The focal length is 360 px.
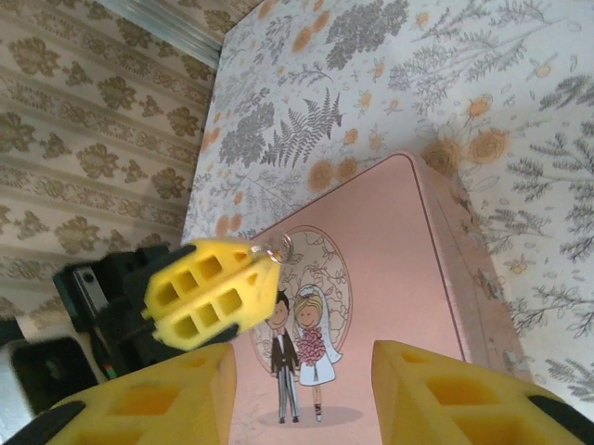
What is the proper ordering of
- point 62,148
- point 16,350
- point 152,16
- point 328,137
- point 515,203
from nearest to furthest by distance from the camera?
point 16,350, point 515,203, point 328,137, point 62,148, point 152,16

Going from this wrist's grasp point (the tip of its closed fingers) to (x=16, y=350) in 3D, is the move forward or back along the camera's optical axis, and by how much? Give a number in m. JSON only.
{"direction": "forward", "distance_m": 0.034}

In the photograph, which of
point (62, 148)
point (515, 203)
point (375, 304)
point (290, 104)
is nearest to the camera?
point (375, 304)

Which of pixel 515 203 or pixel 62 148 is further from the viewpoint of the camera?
pixel 62 148

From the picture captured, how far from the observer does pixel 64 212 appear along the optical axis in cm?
62.7

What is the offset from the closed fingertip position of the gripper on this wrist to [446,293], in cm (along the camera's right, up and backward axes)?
(7.7, -0.2, -10.0)

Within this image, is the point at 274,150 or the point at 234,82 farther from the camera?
the point at 234,82

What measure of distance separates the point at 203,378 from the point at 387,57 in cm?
39.9

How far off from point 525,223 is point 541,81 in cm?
10.9

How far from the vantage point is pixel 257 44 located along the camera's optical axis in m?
0.641

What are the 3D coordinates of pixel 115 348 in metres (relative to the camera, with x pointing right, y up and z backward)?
(-0.088, -0.060, -0.171)

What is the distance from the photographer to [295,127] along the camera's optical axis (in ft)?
1.599

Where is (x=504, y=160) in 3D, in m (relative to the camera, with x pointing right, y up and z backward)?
(0.155, 0.046, -0.272)

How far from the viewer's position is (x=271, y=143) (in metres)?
0.524

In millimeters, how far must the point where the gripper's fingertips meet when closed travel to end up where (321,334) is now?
165

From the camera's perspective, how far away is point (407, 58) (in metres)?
0.369

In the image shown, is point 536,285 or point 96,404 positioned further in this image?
point 536,285

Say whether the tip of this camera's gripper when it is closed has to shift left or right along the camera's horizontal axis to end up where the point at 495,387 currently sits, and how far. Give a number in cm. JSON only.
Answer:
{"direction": "right", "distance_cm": 3.5}

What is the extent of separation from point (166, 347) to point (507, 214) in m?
0.241

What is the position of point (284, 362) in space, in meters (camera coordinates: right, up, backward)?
(-0.012, -0.106, -0.273)

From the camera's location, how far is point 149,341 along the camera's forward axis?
170mm

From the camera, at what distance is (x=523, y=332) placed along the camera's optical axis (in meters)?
0.236

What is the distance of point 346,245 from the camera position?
0.254 metres

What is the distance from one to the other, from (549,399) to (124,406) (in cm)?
7.7

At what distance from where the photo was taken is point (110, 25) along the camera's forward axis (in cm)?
69.6

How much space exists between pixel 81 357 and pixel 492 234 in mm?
266

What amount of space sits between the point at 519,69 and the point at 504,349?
212 mm
